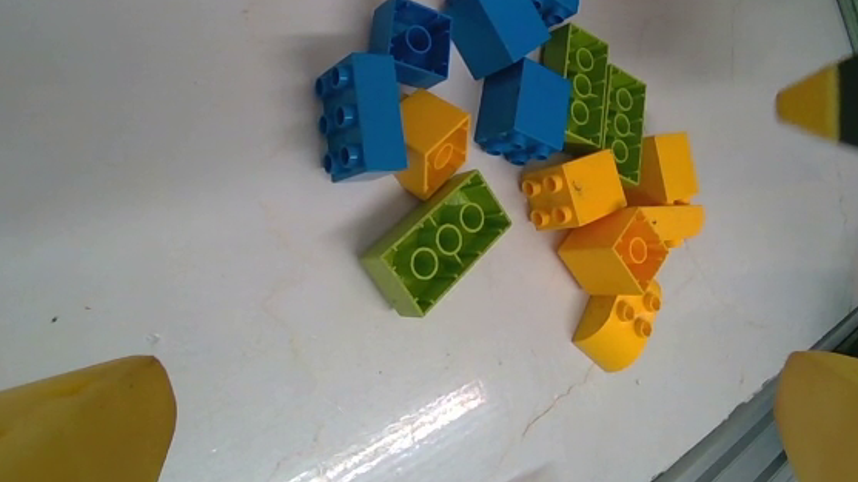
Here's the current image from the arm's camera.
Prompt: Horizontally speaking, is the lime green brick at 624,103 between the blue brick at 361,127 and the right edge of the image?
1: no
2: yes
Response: 2

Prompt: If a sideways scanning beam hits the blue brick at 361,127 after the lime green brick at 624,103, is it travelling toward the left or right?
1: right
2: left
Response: 2

